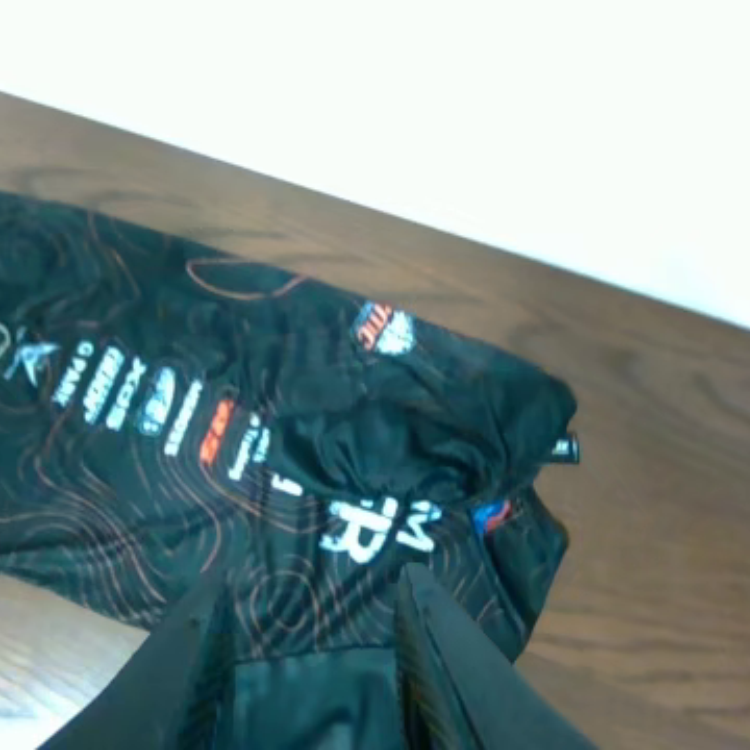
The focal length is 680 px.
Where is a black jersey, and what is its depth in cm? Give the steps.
Position in the image: (115, 413)
Edges: (119, 617), (237, 259)
Span in the image = sqrt((237 - 119)^2 + (617 - 259)^2) = 377 px
True span: about 34.0 cm
Distance from the camera = focal length * true span / span in the image = 680 * 34.0 / 377 = 61.3 cm
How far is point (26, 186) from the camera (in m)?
0.70
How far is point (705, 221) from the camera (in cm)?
54.6
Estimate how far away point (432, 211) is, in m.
0.66
